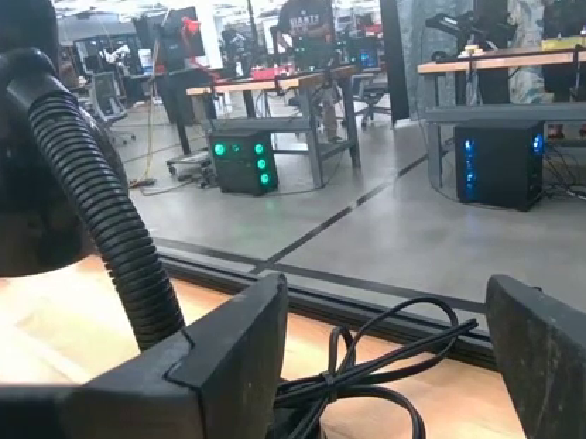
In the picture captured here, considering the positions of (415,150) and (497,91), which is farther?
(415,150)

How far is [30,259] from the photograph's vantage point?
0.27m

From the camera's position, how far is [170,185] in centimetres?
384.0

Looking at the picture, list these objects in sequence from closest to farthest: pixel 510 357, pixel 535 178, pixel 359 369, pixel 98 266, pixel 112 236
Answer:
pixel 510 357 → pixel 112 236 → pixel 359 369 → pixel 98 266 → pixel 535 178

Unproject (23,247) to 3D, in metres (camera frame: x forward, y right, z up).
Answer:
(0.264, -0.145, -0.016)

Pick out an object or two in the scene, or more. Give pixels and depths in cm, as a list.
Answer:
- black desk lamp [20,158]: 24.7 cm

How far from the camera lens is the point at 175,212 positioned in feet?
10.51

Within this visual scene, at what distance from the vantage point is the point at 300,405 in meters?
0.28

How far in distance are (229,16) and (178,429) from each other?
366.2 cm

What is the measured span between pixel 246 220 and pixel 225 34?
1.42 metres

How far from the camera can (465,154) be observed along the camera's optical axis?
2440 millimetres

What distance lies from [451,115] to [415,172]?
69.1 cm

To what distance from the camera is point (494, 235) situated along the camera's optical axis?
6.820ft

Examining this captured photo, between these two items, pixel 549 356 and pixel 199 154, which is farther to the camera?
pixel 199 154

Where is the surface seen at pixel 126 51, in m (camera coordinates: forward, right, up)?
(3.829, -1.309, 1.337)

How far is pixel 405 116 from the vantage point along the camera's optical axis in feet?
12.62

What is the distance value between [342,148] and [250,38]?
1.00 meters

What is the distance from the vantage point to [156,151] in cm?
428.5
